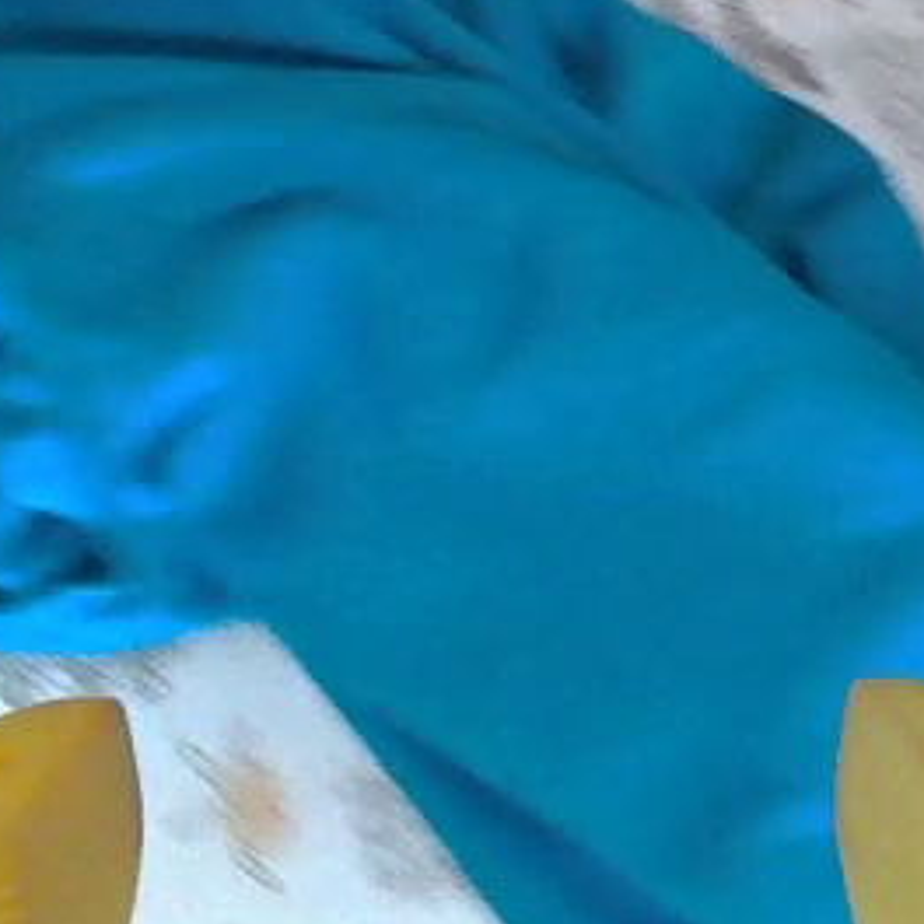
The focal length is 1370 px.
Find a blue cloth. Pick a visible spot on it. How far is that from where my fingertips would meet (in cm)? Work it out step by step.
Where the fingertips would meet: at (489, 760), depth ≈ 9.4 cm
Blue cloth: at (113, 232), depth ≈ 23.9 cm
Forward = object depth - fingertip depth = 23.9 - 9.4 = 14.5 cm
Right of the fingertips ≈ -6.3 cm
Down from the fingertips ≈ -3.9 cm
Straight-line distance = √(forward² + right² + down²) = √(14.5² + (-6.3)² + (-3.9)²) = 16.3 cm
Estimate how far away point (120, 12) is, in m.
0.258
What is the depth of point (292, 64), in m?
0.264
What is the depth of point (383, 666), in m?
0.248
